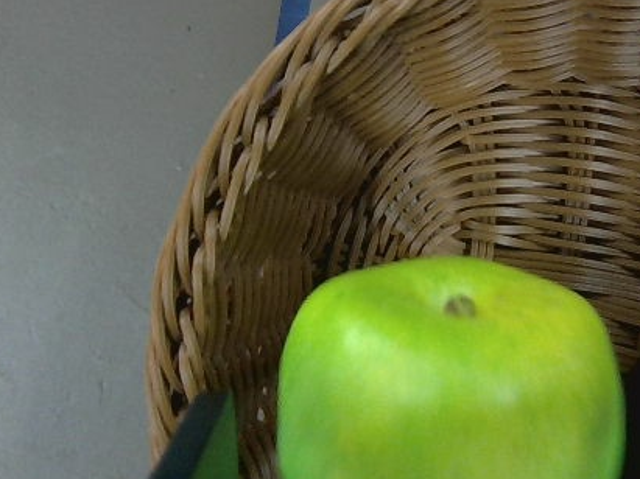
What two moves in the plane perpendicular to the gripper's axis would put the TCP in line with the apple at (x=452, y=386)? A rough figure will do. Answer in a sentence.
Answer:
Correction is 2 mm right and 6 mm up.
